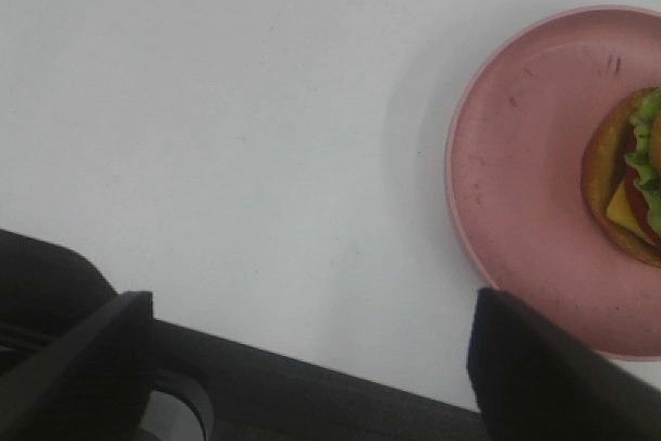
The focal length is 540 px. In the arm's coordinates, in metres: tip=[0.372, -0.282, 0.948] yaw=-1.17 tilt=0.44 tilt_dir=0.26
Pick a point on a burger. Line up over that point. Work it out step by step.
Burger: at (631, 172)
Going straight down, the gripper lands at: (280, 264)
Error right in the picture ≈ 0.181 m
Error up in the picture ≈ 0.053 m
Picture right, in the arm's axes = (cos(yaw), sin(yaw)) = (cos(-1.17), sin(-1.17)) = (0.390, -0.921)
Picture up, in the arm's axes = (-sin(yaw), cos(yaw)) = (0.921, 0.390)
Move = error right * picture right + error up * picture up = 0.181 * (0.390, -0.921) + 0.053 * (0.921, 0.390) = (0.119, -0.146) m
New position = tip + move = (0.372, -0.282) + (0.119, -0.146) = (0.491, -0.428) m
Length of the move = sqrt(0.119^2 + (-0.146)^2) = 0.188 m
Lined up to begin with (within 0.02 m)? 0.188 >= 0.02, so no
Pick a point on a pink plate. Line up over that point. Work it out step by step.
Pink plate: at (519, 167)
Going straight down, the gripper lands at: (280, 264)
Error right in the picture ≈ 0.145 m
Error up in the picture ≈ 0.061 m
Picture right, in the arm's axes = (cos(yaw), sin(yaw)) = (cos(-1.17), sin(-1.17)) = (0.390, -0.921)
Picture up, in the arm's axes = (-sin(yaw), cos(yaw)) = (0.921, 0.390)
Move = error right * picture right + error up * picture up = 0.145 * (0.390, -0.921) + 0.061 * (0.921, 0.390) = (0.113, -0.110) m
New position = tip + move = (0.372, -0.282) + (0.113, -0.110) = (0.485, -0.392) m
Length of the move = sqrt(0.113^2 + (-0.110)^2) = 0.158 m
Lined up to begin with (within 0.02 m)? 0.158 >= 0.02, so no
